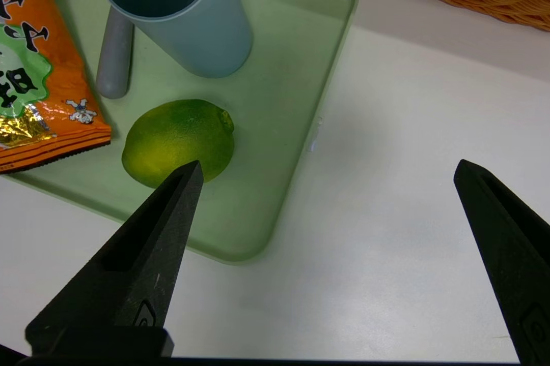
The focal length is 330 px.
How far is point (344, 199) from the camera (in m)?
0.276
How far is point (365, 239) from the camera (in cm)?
27.3
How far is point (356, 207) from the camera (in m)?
0.275
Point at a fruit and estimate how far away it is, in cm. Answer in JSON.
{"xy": [180, 139], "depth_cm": 22.6}
